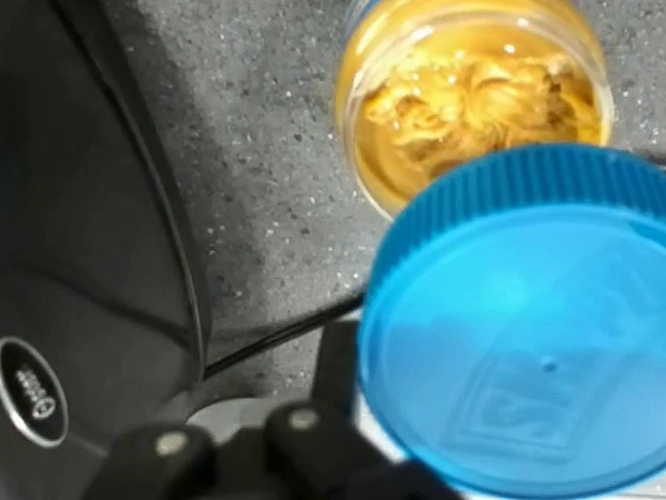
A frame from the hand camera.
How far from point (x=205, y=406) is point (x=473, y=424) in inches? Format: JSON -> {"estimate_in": 12.4}
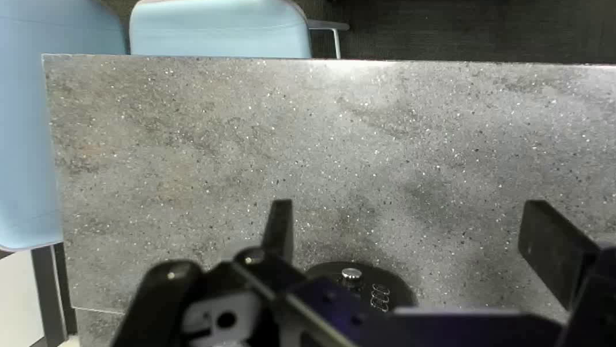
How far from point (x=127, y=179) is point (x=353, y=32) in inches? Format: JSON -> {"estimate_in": 41.1}
